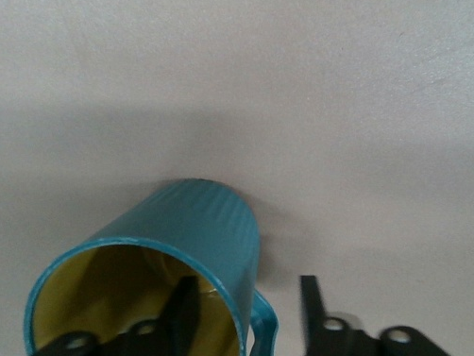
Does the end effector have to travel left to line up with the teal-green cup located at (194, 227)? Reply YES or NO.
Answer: YES
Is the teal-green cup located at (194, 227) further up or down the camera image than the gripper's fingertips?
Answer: up
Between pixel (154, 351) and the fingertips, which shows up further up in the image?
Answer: the fingertips
